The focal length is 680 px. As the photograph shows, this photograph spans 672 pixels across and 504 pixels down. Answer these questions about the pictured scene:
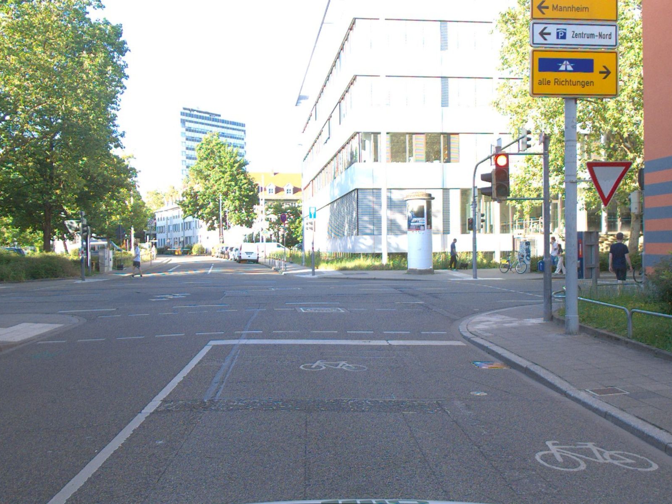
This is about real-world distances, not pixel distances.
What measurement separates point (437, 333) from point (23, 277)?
27707mm

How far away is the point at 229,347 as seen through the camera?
10.7 meters

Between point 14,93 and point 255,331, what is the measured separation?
23.2 meters

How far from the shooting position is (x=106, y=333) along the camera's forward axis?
13.4 meters

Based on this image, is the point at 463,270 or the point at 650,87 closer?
the point at 650,87

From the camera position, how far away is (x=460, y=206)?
56672mm

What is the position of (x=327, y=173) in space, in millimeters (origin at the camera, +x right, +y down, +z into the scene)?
(-764, -7163, 64544)

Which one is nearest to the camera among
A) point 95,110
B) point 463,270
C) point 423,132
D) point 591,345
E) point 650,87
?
point 591,345

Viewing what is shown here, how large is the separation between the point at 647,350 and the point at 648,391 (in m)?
2.36

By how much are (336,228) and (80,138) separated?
27.9m

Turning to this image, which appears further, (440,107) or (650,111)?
(440,107)

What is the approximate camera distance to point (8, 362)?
33.7 ft

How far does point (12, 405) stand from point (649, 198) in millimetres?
15360

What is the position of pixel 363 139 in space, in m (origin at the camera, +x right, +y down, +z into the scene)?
(2.07, -8.14, 51.50)

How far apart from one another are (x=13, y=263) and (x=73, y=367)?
92.4 feet

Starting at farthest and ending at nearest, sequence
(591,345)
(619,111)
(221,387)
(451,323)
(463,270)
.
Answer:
(463,270), (619,111), (451,323), (591,345), (221,387)

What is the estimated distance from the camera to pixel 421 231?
3617cm

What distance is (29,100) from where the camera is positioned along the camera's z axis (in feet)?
98.3

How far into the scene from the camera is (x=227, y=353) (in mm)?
10017

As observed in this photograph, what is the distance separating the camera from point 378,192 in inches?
1858

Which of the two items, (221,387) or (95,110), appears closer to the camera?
(221,387)

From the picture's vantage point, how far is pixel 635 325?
34.3ft

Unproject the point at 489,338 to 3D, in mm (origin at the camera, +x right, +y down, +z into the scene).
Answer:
(2601, 1398, 11518)
